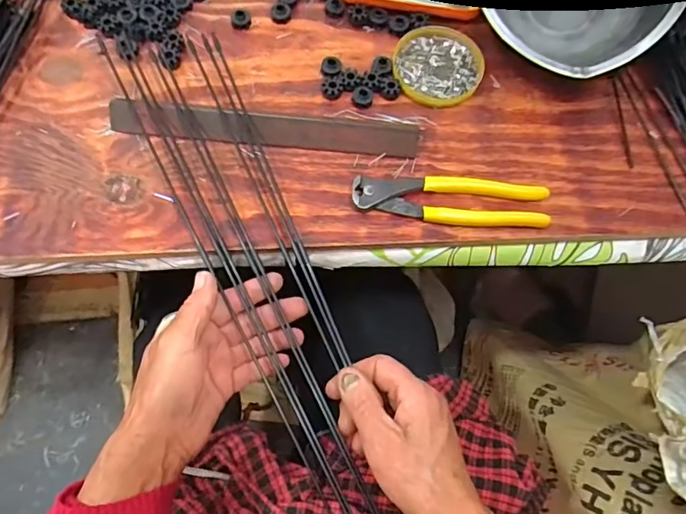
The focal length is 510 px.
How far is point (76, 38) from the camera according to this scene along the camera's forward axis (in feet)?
1.58

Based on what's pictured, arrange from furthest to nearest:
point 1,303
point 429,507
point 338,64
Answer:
point 1,303 → point 338,64 → point 429,507

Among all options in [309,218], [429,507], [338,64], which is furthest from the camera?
[338,64]

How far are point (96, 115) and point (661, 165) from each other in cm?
51.6

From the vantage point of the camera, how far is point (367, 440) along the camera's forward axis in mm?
336

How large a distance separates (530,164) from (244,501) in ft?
1.33

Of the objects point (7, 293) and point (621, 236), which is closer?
point (621, 236)

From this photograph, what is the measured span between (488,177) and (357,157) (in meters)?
0.12

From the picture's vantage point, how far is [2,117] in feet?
1.47

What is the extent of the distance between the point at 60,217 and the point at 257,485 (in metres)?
0.29

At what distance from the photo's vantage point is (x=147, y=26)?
479 mm

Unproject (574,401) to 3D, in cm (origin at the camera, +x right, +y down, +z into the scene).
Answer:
(35.0, 21.9, 76.7)

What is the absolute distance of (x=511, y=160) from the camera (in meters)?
0.46

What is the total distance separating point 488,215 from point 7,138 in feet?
1.38

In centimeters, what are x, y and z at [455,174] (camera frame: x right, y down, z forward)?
(10.0, -7.3, 44.8)

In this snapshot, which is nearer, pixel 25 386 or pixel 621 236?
pixel 621 236

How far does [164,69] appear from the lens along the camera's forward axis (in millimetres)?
459

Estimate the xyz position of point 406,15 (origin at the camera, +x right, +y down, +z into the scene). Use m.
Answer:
(0.062, -0.235, 0.495)

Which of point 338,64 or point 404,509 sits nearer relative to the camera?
point 404,509

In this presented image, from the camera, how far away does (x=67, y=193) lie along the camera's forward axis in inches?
16.78

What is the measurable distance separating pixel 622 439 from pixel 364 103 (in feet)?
1.81

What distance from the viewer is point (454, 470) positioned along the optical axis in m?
0.33

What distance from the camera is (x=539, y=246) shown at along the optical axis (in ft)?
1.49
